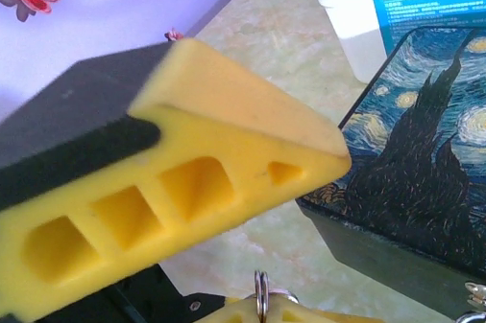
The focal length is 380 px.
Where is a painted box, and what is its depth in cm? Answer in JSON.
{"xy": [446, 202], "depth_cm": 19.4}
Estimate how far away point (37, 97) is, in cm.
7.0
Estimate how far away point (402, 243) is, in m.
0.191
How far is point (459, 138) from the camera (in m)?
0.214
